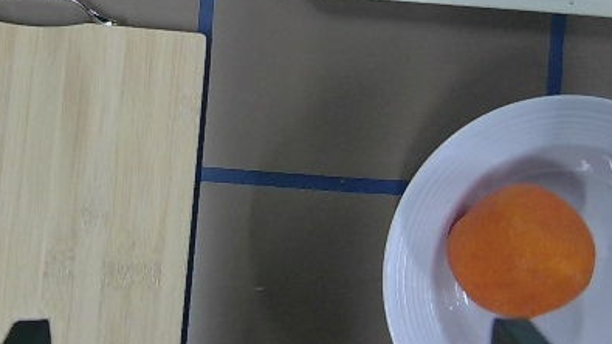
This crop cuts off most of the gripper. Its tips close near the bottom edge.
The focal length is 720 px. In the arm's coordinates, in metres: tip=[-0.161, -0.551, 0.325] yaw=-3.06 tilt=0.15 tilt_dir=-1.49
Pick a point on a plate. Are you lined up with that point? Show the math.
Plate: pixel (609, 155)
Going straight down, the gripper lands at: (227, 184)
Gap right in the image ≈ 0.245 m
Gap up in the image ≈ 0.019 m
Image right, in the arm's axes = (cos(yaw), sin(yaw)) = (cos(-3.06), sin(-3.06)) = (-0.997, -0.082)
Image up, in the arm's axes = (-sin(yaw), cos(yaw)) = (0.082, -0.997)
Move = gap right × image right + gap up × image up = 0.245 × (-0.997, -0.082) + 0.019 × (0.082, -0.997) = (-0.243, -0.039) m
Goal = tip + move = (-0.161, -0.551) + (-0.243, -0.039) = (-0.404, -0.590) m
Distance to move = √((-0.243)² + (-0.039)²) = 0.246 m
Lined up (within 0.02 m)? 0.246 ≥ 0.02, so no
